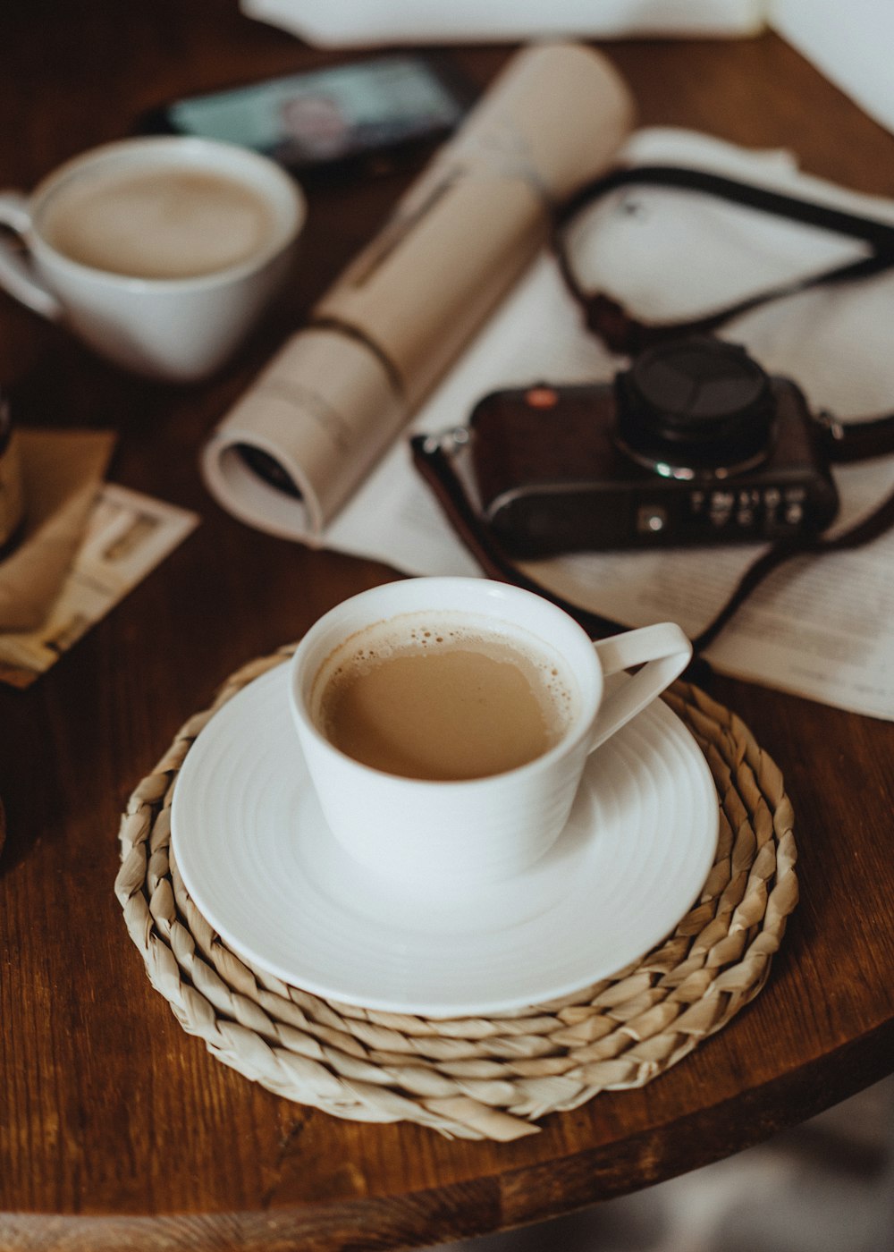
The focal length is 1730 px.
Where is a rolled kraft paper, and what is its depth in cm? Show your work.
Pixel: (419, 288)
Endpoints: (243, 517), (600, 55)
Span in pixels = sqrt((600 - 243)**2 + (517 - 55)**2) = 584 px
Real span ~ 22.9 cm
Depth = focal length * real span / span in pixels = 1730 * 22.9 / 584 = 67.8 cm
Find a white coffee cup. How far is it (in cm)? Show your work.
Pixel: (484, 803)
Endpoints: (324, 807), (680, 630)
Span in pixels = sqrt((680 - 324)**2 + (807 - 630)**2) = 398 px
Real span ~ 10.2 cm
Depth = focal length * real span / span in pixels = 1730 * 10.2 / 398 = 44.3 cm
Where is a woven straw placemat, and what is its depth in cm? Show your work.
Pixel: (501, 1044)
Endpoints: (171, 1004), (781, 934)
Span in pixels = sqrt((781 - 171)**2 + (1004 - 934)**2) = 614 px
Real span ~ 15.8 cm
Depth = focal length * real span / span in pixels = 1730 * 15.8 / 614 = 44.5 cm
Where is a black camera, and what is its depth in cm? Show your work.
Pixel: (653, 456)
Endpoints: (472, 469), (821, 446)
Span in pixels = sqrt((821 - 472)**2 + (469 - 446)**2) = 350 px
Real span ~ 11.7 cm
Depth = focal length * real span / span in pixels = 1730 * 11.7 / 350 = 57.8 cm
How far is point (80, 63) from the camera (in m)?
0.87
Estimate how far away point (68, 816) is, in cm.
50.7
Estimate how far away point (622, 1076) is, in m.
0.43
